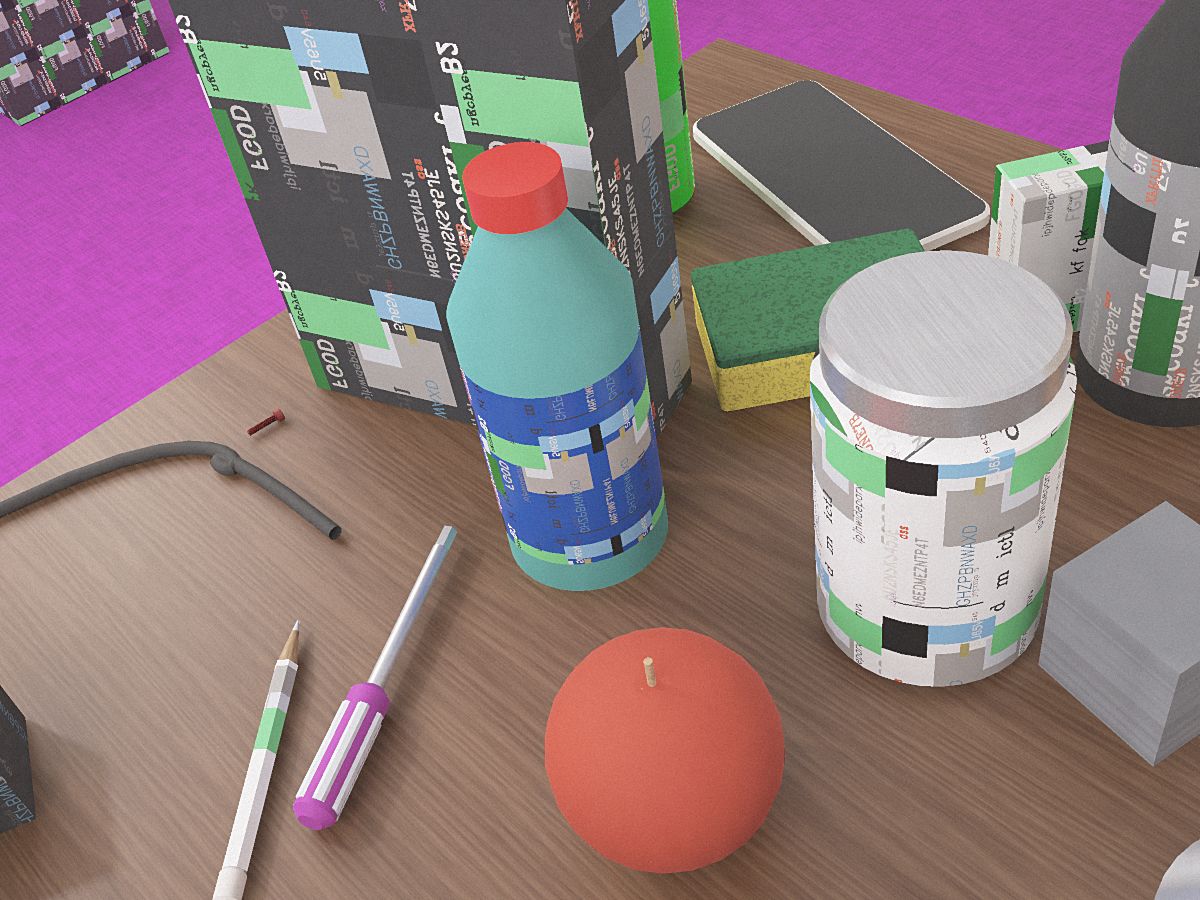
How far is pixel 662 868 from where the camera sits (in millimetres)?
364

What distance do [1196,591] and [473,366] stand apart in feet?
0.750

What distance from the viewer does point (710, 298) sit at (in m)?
0.539

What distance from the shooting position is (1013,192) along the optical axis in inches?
19.51

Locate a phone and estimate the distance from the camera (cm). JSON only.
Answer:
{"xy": [836, 169], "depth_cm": 63.4}

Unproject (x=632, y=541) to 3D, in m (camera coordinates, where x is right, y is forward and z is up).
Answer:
(0.012, 0.464, -0.033)

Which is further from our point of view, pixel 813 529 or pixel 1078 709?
pixel 813 529

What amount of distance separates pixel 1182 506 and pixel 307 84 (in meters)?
0.346

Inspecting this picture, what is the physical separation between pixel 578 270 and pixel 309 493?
0.628 feet

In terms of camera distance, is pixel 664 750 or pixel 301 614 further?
pixel 301 614

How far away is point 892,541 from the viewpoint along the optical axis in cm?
37.5

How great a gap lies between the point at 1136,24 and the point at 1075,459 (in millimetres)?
1768

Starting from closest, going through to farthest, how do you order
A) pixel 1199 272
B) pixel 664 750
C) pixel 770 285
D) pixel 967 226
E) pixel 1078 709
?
pixel 664 750 < pixel 1078 709 < pixel 1199 272 < pixel 770 285 < pixel 967 226

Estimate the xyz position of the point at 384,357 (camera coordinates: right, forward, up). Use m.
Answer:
(-0.091, 0.542, 0.039)

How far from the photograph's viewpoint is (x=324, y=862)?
1.340 feet

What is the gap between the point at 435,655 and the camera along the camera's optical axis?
0.462 metres

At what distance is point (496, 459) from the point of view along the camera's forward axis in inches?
17.37

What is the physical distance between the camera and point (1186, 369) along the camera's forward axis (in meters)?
0.472
